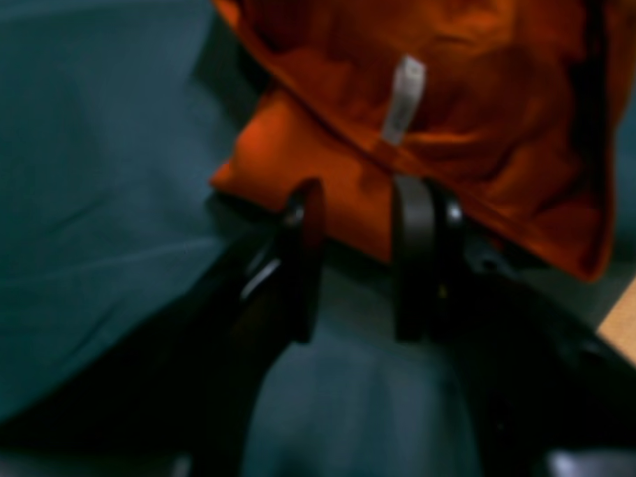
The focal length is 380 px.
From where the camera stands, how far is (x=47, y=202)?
19.3 cm

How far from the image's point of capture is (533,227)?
0.166 meters

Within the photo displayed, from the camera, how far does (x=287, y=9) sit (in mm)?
173

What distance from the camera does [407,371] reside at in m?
0.171

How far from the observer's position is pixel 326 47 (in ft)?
0.578

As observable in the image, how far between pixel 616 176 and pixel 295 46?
17.3cm

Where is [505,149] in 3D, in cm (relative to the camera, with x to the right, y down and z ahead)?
(8.8, -4.2, 16.8)

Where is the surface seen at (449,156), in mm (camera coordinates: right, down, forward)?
(62, -39, 171)

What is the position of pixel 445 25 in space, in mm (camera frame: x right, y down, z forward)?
(57, -95, 162)

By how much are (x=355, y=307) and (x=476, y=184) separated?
0.082m

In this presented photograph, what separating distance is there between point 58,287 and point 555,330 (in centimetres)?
20.0

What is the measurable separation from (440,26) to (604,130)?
0.302 feet

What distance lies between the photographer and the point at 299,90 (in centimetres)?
17.6

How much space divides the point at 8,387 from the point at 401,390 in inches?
6.71

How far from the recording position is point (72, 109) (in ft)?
0.653

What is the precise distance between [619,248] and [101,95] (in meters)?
0.268

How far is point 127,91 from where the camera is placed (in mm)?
199

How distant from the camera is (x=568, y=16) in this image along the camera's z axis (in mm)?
166
